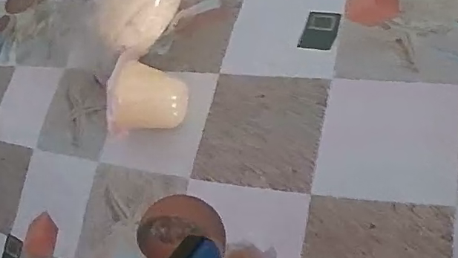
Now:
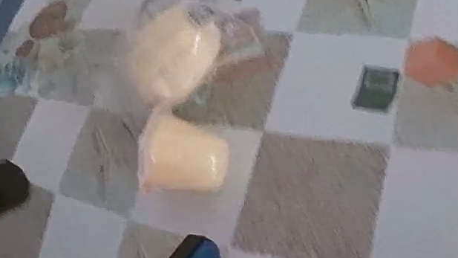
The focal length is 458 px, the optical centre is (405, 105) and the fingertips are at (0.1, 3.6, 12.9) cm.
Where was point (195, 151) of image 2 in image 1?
[158, 93]
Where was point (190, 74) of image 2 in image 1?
[153, 25]
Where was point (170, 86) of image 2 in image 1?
[135, 36]
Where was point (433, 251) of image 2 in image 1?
[370, 171]
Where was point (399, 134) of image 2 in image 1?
[340, 70]
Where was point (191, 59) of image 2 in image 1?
[154, 11]
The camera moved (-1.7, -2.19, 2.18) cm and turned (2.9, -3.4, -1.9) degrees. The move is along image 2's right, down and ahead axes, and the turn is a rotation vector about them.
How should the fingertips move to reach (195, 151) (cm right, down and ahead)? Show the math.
In image 1: (158, 93)
Lens distortion: too large to triangulate
Depth by eye ~ 19.4 cm
Right of the camera ~ -9.7 cm
Down from the camera ~ 2.1 cm
Offset = (right, down, depth) - fingertips = (-9.7, 2.1, 19.4) - (0.1, 3.6, 12.9) = (-9.8, -1.5, 6.5) cm
If I closed now, would that point be between the fingertips? no
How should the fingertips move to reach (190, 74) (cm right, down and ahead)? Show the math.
In image 1: (153, 25)
Lens distortion: too large to triangulate
Depth by eye ~ 21.2 cm
Right of the camera ~ -10.8 cm
Down from the camera ~ -1.5 cm
Offset = (right, down, depth) - fingertips = (-10.8, -1.5, 21.2) - (0.1, 3.6, 12.9) = (-10.9, -5.1, 8.3) cm
If I closed now, would that point be between the fingertips? no
